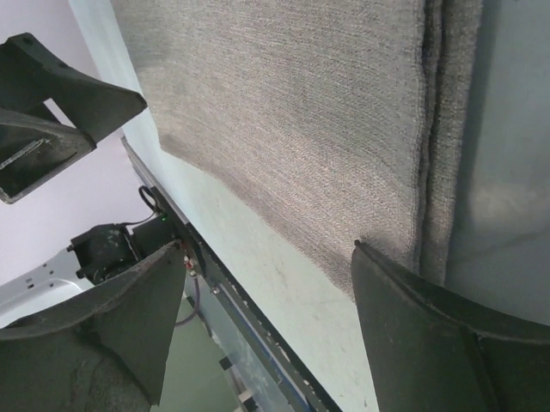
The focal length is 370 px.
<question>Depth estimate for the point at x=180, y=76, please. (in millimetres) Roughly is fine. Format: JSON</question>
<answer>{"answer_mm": 230}</answer>
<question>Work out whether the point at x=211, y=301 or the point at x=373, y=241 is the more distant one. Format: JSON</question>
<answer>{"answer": "point at x=211, y=301"}</answer>
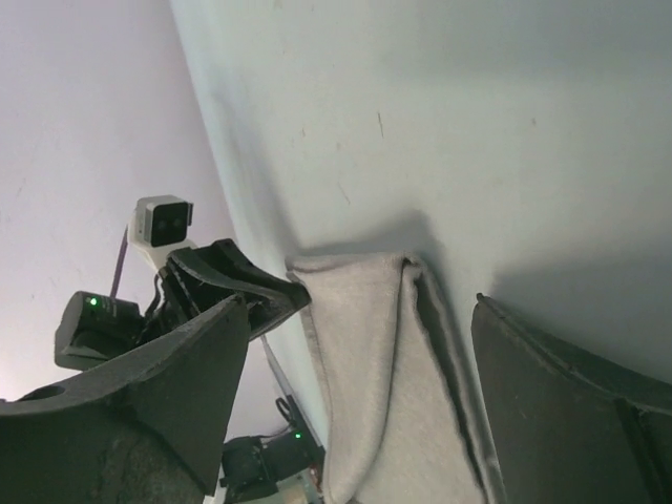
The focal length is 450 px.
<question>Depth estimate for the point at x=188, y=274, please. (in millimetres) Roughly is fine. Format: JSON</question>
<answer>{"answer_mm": 396}</answer>
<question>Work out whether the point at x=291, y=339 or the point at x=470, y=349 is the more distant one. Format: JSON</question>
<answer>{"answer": "point at x=291, y=339"}</answer>
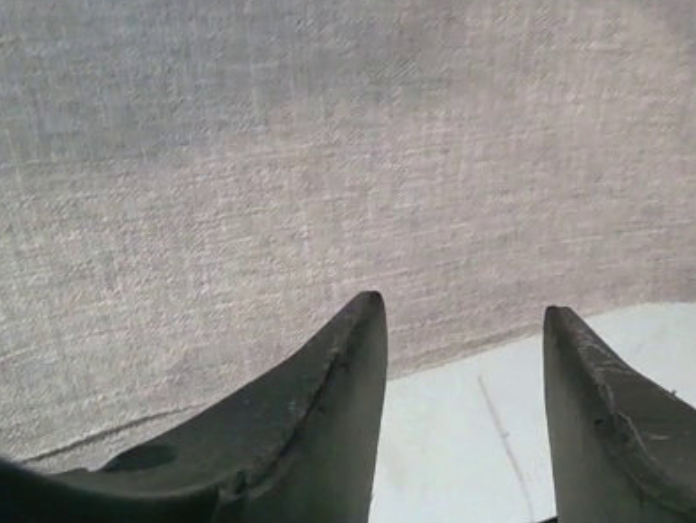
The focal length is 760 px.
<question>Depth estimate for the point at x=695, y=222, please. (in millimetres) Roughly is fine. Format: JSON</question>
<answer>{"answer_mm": 239}</answer>
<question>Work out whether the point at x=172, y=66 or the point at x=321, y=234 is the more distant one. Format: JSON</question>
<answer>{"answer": "point at x=321, y=234"}</answer>
